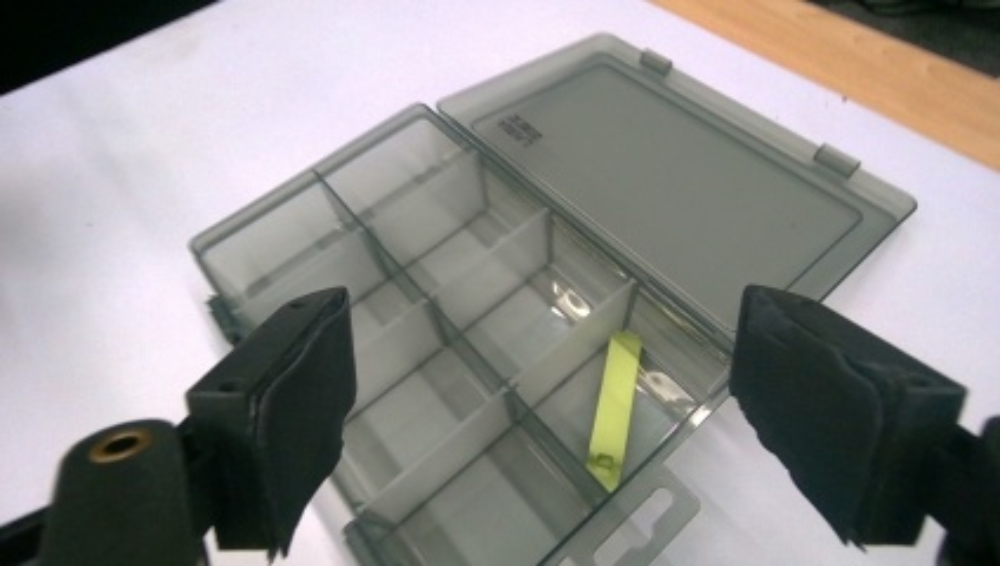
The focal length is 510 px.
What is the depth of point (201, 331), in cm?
25.2
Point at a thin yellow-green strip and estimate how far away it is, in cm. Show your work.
Location: (614, 409)
Edges: (600, 482), (629, 332)
Size in pixels = sqrt((629 - 600)**2 + (482 - 332)**2) = 153 px
Real size ~ 6.3 cm
Distance from the camera = focal length * real size / size in pixels = 510 * 6.3 / 153 = 21.0 cm
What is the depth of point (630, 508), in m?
0.160
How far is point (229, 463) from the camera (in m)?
0.063
